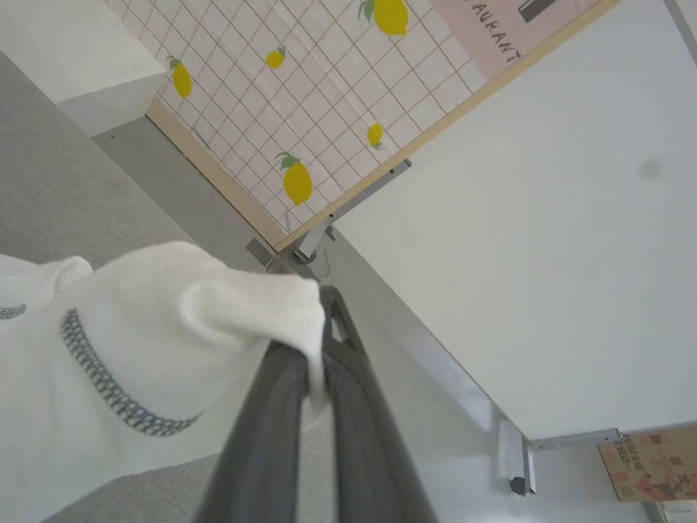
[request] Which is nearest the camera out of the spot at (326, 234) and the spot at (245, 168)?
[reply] the spot at (245, 168)
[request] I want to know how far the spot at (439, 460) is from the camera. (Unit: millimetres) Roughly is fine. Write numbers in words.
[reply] one thousand one hundred fourteen millimetres
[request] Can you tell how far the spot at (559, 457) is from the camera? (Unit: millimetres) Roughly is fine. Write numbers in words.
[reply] one thousand six hundred eighty-eight millimetres
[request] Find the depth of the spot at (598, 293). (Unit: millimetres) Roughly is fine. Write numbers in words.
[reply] nine hundred fifty-four millimetres
